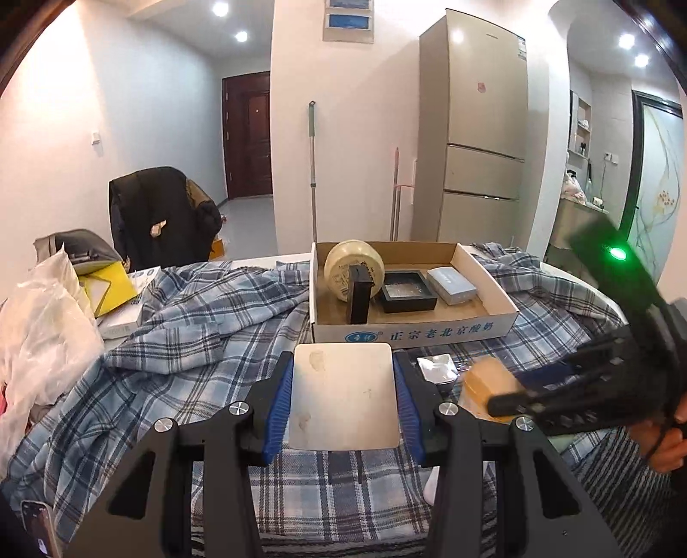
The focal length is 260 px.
> Can you tell me which is farther away, pixel (x=554, y=350) or pixel (x=380, y=510)?
pixel (x=554, y=350)
> Give me the depth of pixel (x=199, y=94). [mm] No need to be exact. Number only.
2343
> Which has the lower depth value, pixel (x=237, y=358) or pixel (x=550, y=391)?
pixel (x=550, y=391)
> distance from camera to pixel (x=411, y=216)? [mm] No need to be exact. Number only.
1731
